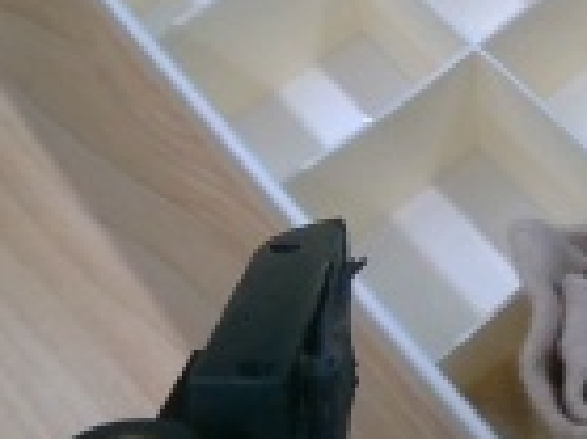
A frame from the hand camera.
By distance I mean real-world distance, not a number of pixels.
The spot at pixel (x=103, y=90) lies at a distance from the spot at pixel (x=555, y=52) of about 14.3 centimeters.
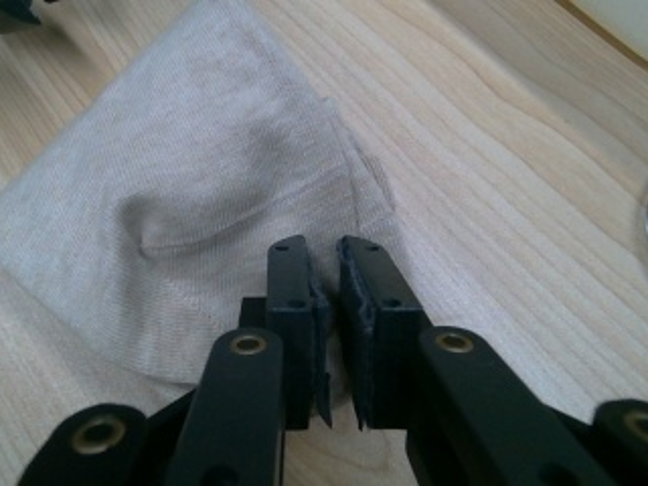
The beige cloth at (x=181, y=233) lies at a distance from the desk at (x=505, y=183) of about 10.2 centimeters.
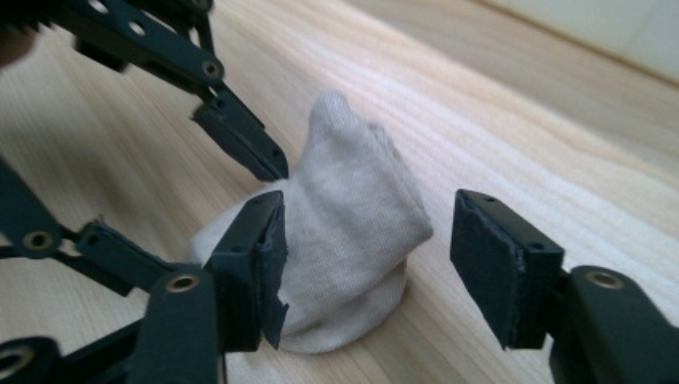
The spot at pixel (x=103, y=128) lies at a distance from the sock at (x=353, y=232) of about 17.1 centimeters.
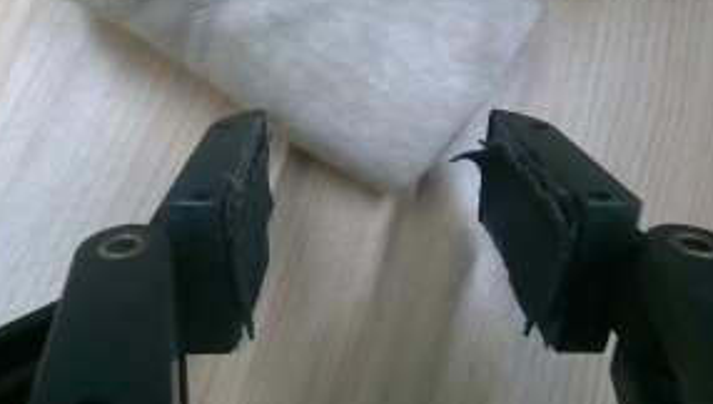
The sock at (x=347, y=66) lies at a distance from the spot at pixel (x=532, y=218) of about 3.8 centimeters.
